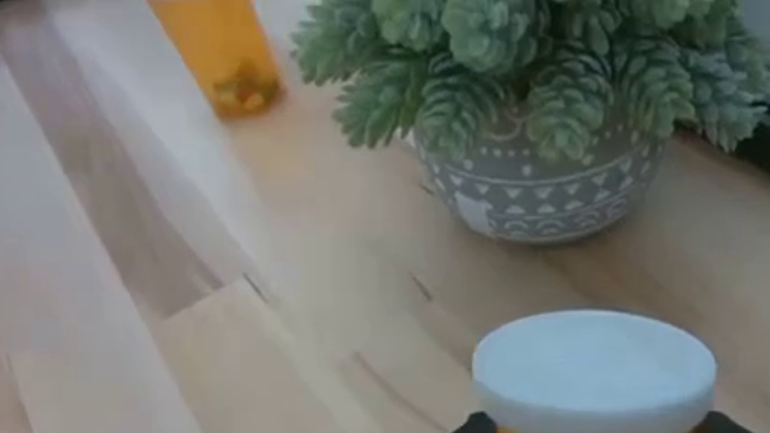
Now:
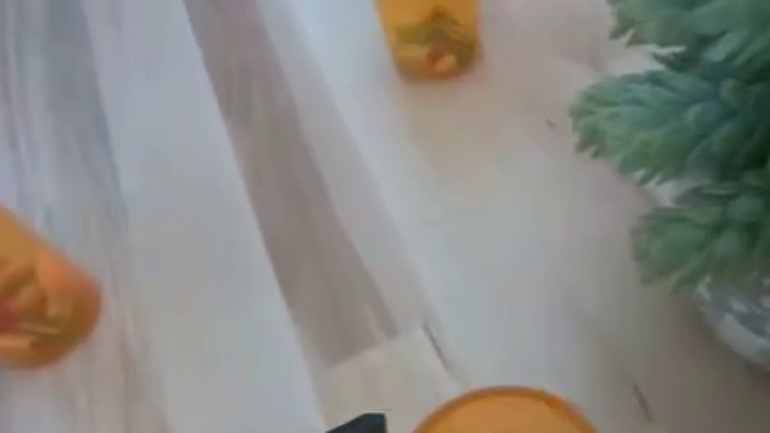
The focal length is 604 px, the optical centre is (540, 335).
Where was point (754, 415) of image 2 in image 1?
[509, 278]
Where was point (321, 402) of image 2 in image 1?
[157, 343]
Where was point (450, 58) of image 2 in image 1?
[257, 96]
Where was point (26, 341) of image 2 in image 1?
out of view
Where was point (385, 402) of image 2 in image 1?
[213, 332]
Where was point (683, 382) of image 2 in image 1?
[454, 269]
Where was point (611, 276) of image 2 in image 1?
[395, 215]
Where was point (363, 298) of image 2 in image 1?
[192, 269]
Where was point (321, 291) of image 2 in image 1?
[156, 271]
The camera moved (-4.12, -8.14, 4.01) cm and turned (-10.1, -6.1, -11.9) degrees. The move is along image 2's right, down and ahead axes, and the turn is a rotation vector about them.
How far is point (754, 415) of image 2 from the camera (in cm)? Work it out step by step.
In image 1: (509, 278)
Lens distortion: small
With the camera's turn undone = (509, 278) rotated by (10.1, 6.1, 11.9) degrees = (597, 170)
Disparity in y = 170 − 415 = -245 px
Pixels from centre = 170 − 335 = -165 px
Depth = (focal length × move down − pixels from centre × move ahead) / disparity = (604 × (-8.14) − (-165) × 4.01) / (-245) = (-4916.56 − (-661.65)) / (-245) = -4254.91 / (-245) = 17.4 cm
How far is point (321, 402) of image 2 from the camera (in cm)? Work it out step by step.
In image 1: (157, 343)
Lens distortion: small
With the camera's turn undone = (157, 343) rotated by (10.1, 6.1, 11.9) degrees = (251, 168)
Disparity in y = 168 − 402 = -234 px
Pixels from centre = 168 − 335 = -167 px
Depth = (focal length × move down − pixels from centre × move ahead) / disparity = (604 × (-8.14) − (-167) × 4.01) / (-234) = (-4916.56 − (-669.67)) / (-234) = -4246.89 / (-234) = 18.1 cm
